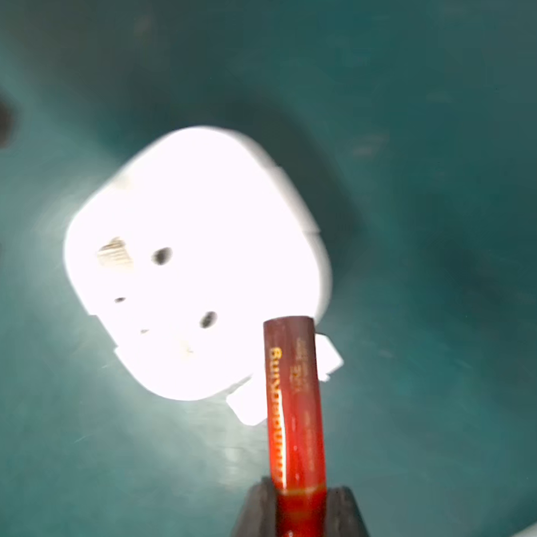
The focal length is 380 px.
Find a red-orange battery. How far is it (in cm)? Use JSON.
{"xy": [297, 452], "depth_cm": 8.9}
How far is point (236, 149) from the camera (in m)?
0.170
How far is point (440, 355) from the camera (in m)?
0.189
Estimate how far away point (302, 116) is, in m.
0.182
